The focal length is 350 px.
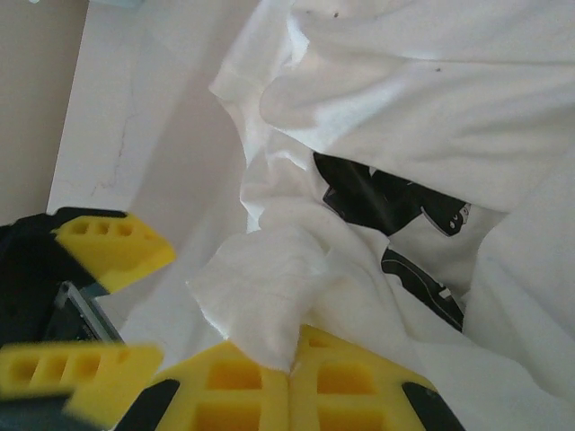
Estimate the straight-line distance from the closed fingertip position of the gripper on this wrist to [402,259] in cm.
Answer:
11.1

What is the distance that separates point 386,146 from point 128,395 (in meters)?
0.166

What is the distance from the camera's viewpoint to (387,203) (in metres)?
0.204

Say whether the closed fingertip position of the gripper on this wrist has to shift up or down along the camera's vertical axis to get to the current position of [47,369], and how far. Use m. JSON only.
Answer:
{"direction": "down", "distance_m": 0.029}

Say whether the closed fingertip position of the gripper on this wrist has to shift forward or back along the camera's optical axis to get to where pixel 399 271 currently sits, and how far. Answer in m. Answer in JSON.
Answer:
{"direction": "forward", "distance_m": 0.087}

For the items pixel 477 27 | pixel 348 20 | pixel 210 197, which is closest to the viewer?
pixel 477 27

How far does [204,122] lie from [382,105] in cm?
20.6

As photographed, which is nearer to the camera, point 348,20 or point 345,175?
point 348,20

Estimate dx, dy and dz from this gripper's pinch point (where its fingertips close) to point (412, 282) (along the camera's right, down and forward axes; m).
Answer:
(0.063, 0.000, 0.084)

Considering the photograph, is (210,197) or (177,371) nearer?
(177,371)

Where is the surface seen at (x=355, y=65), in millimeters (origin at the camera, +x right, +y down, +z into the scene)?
(37, -80, 187)

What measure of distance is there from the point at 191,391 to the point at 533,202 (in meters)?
0.137

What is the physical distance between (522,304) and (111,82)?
0.492 metres

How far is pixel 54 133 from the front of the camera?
1.975ft

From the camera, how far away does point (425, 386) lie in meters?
0.063

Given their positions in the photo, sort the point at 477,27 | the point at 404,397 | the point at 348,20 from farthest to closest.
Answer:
the point at 348,20 > the point at 477,27 > the point at 404,397

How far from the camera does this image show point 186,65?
0.349 metres

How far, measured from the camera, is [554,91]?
118 millimetres

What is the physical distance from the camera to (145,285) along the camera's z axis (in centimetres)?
38.5

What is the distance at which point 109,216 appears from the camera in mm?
210

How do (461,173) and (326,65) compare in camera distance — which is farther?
(326,65)

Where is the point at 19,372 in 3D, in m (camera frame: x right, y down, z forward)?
(-0.108, 0.063, 0.142)

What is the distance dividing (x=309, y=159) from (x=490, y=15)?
0.361 feet

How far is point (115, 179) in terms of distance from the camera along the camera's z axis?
43.7 cm

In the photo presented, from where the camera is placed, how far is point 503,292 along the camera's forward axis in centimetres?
13.8

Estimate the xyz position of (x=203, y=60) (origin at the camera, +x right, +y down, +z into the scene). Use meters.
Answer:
(-0.078, -0.147, 0.332)

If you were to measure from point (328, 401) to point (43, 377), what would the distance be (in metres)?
0.137
